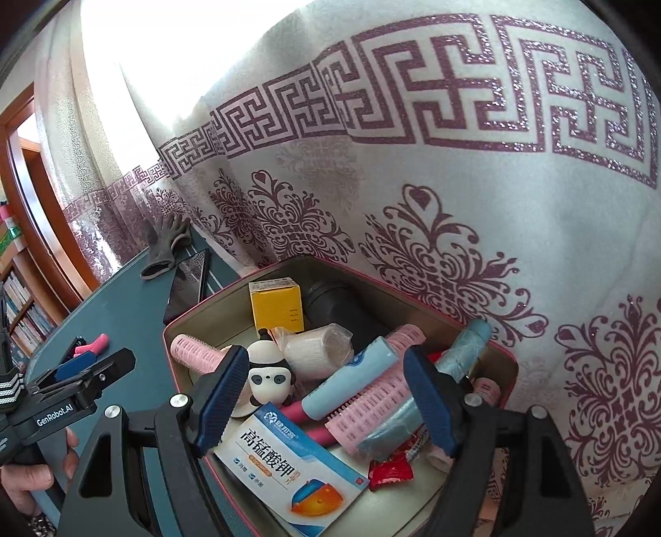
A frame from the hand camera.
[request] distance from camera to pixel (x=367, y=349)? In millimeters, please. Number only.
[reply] 145
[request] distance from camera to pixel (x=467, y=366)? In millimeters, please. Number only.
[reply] 126
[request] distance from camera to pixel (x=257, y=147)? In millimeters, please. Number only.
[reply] 181
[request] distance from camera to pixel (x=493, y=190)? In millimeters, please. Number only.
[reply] 76
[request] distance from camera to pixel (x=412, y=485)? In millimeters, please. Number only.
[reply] 121
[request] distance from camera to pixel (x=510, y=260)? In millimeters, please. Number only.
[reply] 93
